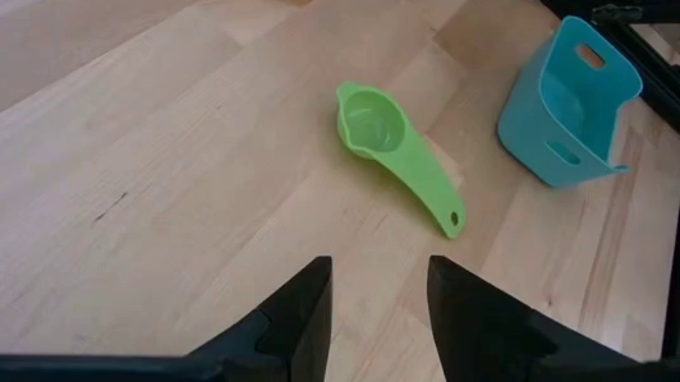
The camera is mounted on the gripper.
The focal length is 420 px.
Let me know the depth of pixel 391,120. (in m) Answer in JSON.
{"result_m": 0.307}
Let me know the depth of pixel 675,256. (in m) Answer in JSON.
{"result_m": 0.435}
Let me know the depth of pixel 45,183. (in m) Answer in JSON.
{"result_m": 0.210}
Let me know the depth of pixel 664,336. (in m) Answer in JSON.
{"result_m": 0.378}
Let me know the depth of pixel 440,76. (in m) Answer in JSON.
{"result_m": 0.374}
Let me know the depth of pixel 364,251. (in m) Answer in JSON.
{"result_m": 0.273}
